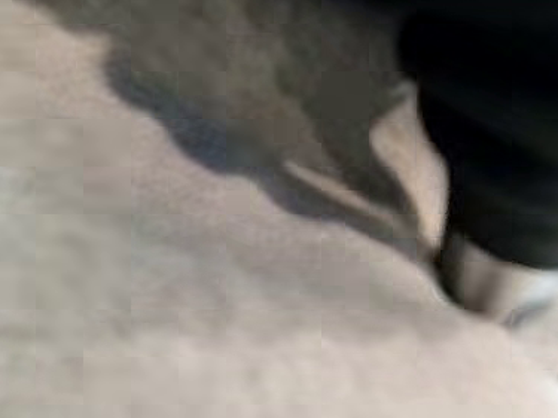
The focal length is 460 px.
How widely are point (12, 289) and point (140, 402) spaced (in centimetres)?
3.0

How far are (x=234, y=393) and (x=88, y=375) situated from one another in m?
0.024

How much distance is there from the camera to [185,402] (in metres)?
0.081

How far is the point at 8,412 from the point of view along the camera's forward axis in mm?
75

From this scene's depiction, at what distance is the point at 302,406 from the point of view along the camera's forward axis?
0.084 meters

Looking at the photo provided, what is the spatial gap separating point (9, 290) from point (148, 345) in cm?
2.5

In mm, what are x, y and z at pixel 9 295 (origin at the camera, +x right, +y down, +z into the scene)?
(-46, 15, 86)

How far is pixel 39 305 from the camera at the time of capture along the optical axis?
8.6cm

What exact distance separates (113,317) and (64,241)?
1.9 centimetres

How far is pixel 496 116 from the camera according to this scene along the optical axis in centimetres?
6.0

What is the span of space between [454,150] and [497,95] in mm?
20

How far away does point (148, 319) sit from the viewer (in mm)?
89

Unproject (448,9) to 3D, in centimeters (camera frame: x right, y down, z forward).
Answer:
(2.4, -2.9, 6.6)

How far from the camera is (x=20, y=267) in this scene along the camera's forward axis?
90mm

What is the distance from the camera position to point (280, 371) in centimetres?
8.7

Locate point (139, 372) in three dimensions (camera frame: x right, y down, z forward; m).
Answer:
(-0.024, 0.028, 0.083)

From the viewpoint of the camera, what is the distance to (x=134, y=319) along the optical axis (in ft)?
0.290
